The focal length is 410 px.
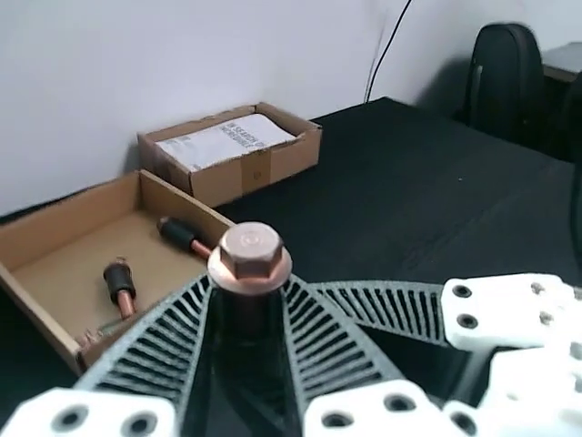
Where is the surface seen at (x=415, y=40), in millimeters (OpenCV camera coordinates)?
(272, -353, 850)

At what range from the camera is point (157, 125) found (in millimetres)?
570

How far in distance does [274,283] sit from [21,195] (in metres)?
0.497

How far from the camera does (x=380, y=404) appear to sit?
72 millimetres

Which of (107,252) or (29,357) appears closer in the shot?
(29,357)

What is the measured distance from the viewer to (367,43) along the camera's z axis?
0.776 metres

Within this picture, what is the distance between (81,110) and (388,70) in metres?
0.593

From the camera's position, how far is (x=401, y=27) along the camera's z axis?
2.635 feet

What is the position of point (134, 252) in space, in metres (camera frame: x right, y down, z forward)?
(-0.158, 0.042, 0.443)

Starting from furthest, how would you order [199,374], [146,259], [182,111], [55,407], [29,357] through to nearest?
[182,111] → [146,259] → [29,357] → [199,374] → [55,407]

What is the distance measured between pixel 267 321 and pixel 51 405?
5.2 centimetres

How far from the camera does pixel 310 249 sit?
1.448 ft

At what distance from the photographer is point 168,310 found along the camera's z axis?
0.101 m

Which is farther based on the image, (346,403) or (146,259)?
(146,259)

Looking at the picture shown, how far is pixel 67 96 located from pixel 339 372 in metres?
0.500

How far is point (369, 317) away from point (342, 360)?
22mm

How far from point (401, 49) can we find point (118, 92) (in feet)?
1.889

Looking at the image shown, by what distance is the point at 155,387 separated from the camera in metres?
0.082

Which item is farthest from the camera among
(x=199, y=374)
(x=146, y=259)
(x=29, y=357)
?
(x=146, y=259)

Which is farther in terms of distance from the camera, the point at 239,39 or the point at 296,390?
the point at 239,39

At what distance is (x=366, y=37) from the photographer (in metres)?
0.764

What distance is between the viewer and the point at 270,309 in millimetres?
107

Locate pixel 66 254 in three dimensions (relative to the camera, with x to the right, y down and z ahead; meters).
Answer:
(-0.225, 0.043, 0.434)
